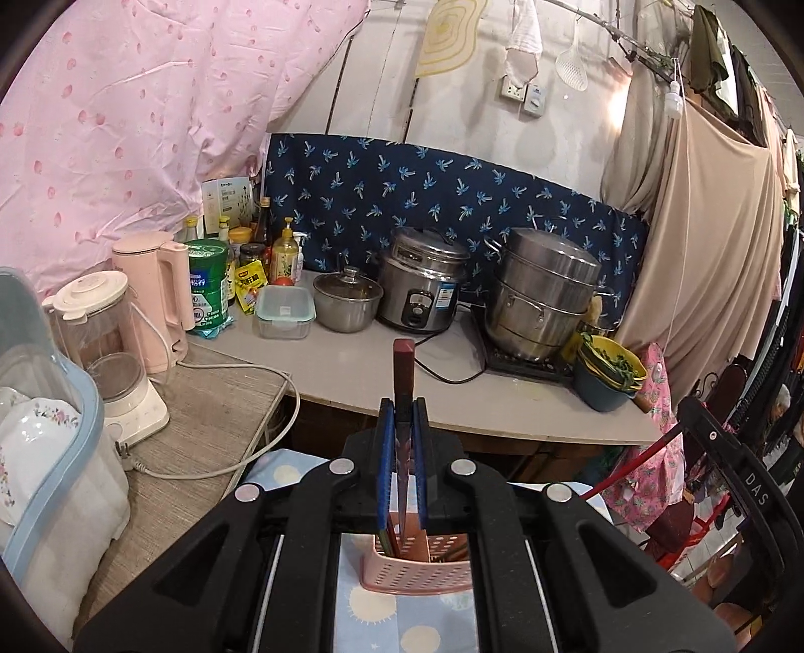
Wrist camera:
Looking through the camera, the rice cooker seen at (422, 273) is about 77.9 cm away.
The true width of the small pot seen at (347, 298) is 17.3 cm.
